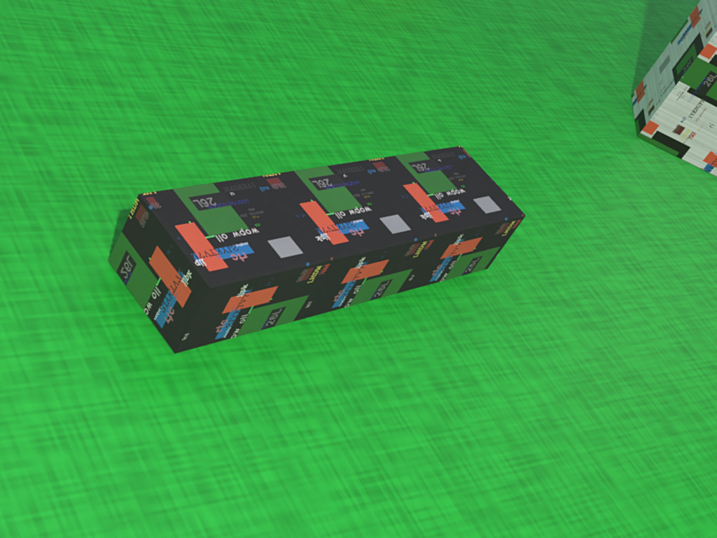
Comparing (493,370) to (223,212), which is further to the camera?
(493,370)

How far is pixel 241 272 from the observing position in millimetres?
441

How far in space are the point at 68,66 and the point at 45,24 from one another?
3.1 centimetres

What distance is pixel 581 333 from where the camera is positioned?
0.581 m

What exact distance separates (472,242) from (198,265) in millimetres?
157

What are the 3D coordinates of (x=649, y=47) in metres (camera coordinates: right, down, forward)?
(0.213, -0.162, 0.892)

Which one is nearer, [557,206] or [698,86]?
[557,206]

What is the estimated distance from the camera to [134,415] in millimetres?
420

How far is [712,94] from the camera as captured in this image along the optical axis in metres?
0.746

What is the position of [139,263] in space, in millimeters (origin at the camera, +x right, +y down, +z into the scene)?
(-81, -2, 454)

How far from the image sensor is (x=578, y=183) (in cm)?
68.9

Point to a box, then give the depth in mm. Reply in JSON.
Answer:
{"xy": [307, 242], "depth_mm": 472}

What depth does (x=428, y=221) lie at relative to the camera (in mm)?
521

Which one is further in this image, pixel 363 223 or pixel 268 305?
pixel 363 223

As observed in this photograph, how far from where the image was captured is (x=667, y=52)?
782 mm

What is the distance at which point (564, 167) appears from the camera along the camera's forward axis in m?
0.696

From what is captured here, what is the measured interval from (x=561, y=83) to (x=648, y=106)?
57mm
